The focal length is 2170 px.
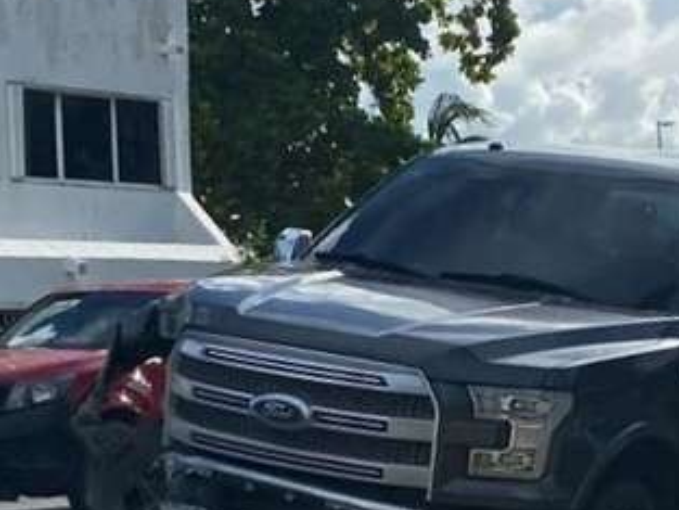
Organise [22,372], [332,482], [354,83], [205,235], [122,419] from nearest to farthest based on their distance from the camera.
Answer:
[332,482] → [122,419] → [22,372] → [205,235] → [354,83]

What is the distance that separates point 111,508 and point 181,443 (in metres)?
1.22

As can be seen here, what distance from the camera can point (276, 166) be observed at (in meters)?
33.1

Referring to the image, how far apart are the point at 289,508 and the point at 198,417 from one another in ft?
1.94

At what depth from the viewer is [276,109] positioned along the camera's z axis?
32318 millimetres

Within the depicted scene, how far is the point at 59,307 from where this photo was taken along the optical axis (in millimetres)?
16007

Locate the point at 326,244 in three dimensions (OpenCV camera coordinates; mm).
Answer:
(-57, -48, 9576)

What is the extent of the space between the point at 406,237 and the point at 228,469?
1.64 meters

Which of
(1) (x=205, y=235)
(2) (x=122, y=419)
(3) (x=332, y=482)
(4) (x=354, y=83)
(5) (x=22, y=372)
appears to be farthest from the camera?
(4) (x=354, y=83)

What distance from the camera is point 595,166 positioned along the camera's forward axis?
9470mm

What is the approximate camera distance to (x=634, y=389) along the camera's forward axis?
27.4 feet

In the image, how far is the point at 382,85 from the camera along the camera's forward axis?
34720 millimetres

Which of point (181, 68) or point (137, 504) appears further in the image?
point (181, 68)

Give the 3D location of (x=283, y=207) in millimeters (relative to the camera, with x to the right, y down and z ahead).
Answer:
(-874, -741, 33772)

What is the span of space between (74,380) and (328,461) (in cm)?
682

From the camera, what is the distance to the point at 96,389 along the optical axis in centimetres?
954

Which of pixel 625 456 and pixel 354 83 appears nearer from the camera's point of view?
pixel 625 456

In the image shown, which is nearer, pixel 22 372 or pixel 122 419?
pixel 122 419

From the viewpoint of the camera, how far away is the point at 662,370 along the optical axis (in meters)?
8.50

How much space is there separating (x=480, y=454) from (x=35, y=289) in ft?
58.7

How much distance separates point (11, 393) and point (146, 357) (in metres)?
5.34

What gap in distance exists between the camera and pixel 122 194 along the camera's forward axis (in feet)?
90.9

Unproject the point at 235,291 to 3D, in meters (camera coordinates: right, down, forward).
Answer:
(-0.41, 0.15, 8.64)
